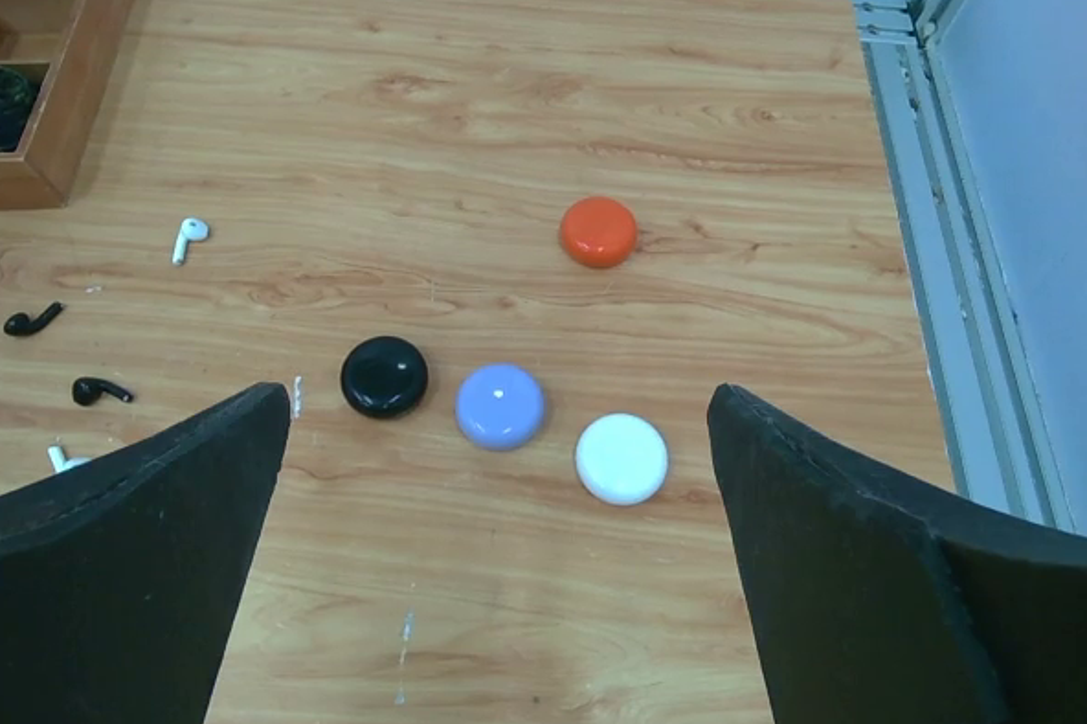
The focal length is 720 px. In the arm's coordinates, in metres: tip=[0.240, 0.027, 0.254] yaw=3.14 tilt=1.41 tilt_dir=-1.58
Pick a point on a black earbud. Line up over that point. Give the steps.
Black earbud: pixel (21, 324)
Going straight down, the gripper lands at: (498, 599)
Gap right in the picture ≈ -0.288 m
Gap up in the picture ≈ 0.151 m
Picture right, in the arm's axes = (cos(yaw), sin(yaw)) = (cos(3.14), sin(3.14)) = (-1.000, 0.002)
Picture up, in the arm's axes = (-sin(yaw), cos(yaw)) = (-0.002, -1.000)
Move = gap right · picture right + gap up · picture up = -0.288 · (-1.000, 0.002) + 0.151 · (-0.002, -1.000) = (0.288, -0.152) m
Target = tip + move = (0.240, 0.027) + (0.288, -0.152) = (0.528, -0.125) m
Distance to move = √(0.288² + (-0.152)²) = 0.326 m
Lined up to begin with (within 0.02 m)? 0.326 ≥ 0.02, so no
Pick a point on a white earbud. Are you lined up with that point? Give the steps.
White earbud: pixel (195, 230)
Going straight down, the gripper lands at: (498, 599)
Gap right in the picture ≈ -0.200 m
Gap up in the picture ≈ 0.222 m
Picture right, in the arm's axes = (cos(yaw), sin(yaw)) = (cos(3.14), sin(3.14)) = (-1.000, 0.002)
Picture up, in the arm's axes = (-sin(yaw), cos(yaw)) = (-0.002, -1.000)
Move = gap right · picture right + gap up · picture up = -0.200 · (-1.000, 0.002) + 0.222 · (-0.002, -1.000) = (0.200, -0.222) m
Target = tip + move = (0.240, 0.027) + (0.200, -0.222) = (0.440, -0.195) m
Distance to move = √(0.200² + (-0.222)²) = 0.299 m
Lined up (within 0.02 m)? 0.299 ≥ 0.02, so no
